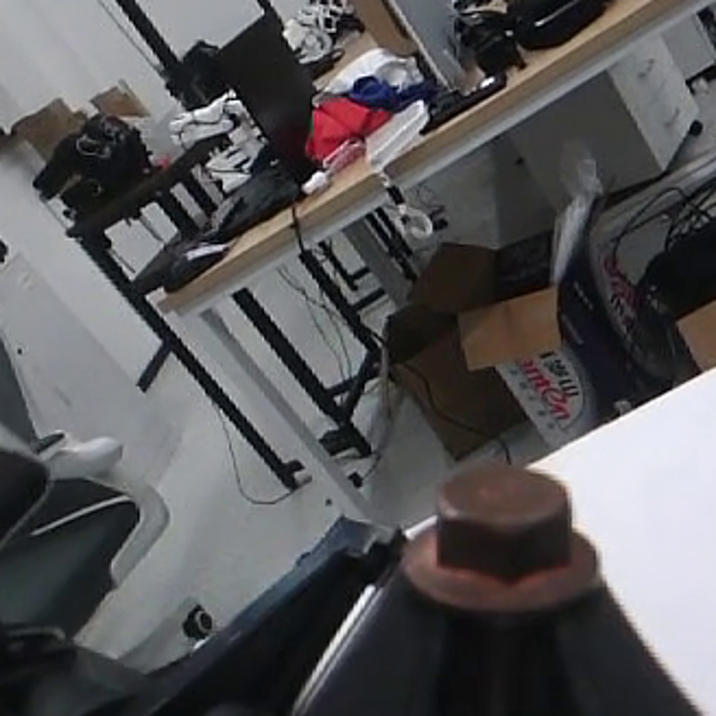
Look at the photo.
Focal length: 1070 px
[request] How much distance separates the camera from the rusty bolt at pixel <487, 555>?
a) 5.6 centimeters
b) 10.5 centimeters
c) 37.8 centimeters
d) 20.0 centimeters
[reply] b
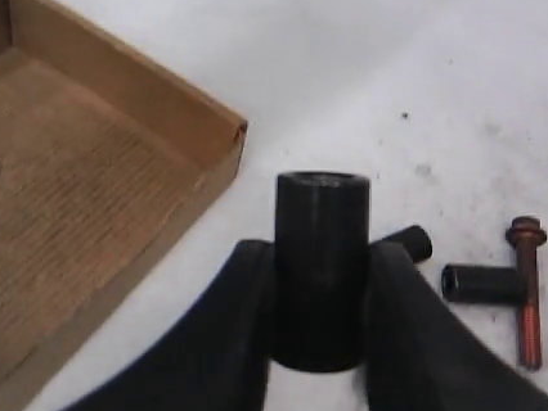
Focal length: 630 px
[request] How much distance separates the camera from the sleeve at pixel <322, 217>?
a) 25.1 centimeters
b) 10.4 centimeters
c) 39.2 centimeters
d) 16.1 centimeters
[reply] b
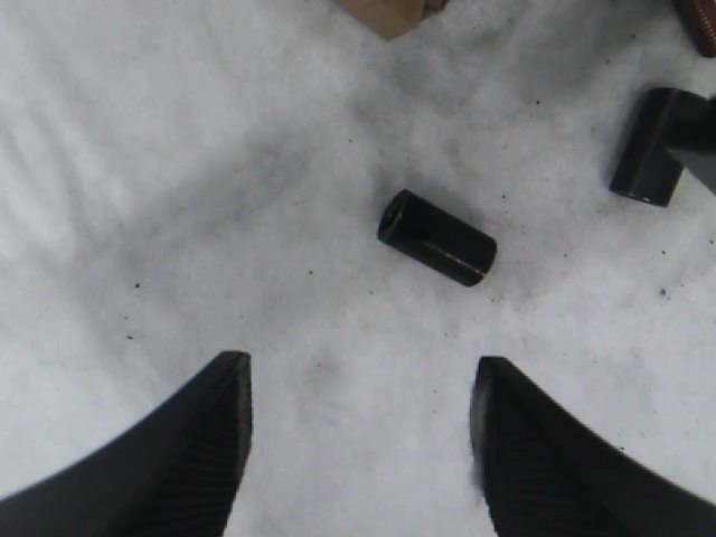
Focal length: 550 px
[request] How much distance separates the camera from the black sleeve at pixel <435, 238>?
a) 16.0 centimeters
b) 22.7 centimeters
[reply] a
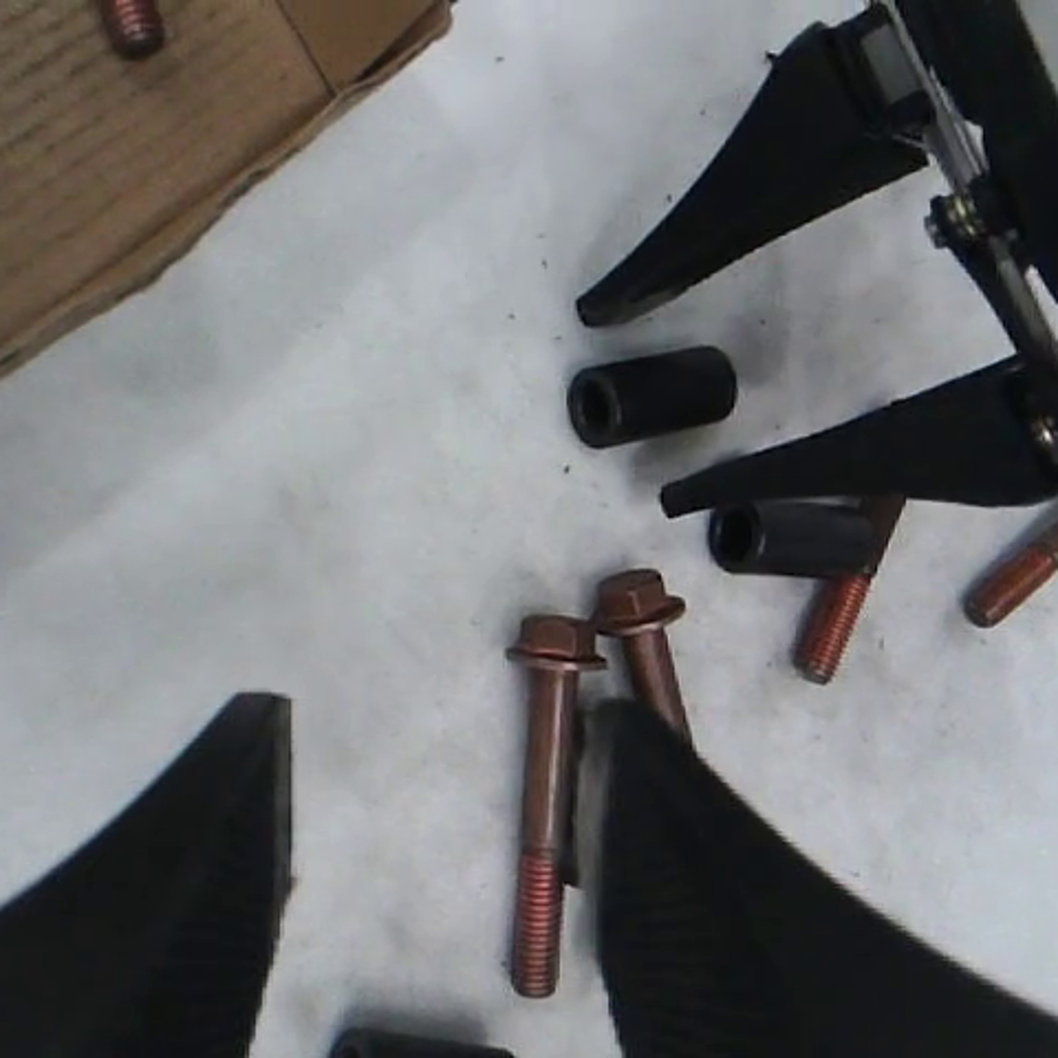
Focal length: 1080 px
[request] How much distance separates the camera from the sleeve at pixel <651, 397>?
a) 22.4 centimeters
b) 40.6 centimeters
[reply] a
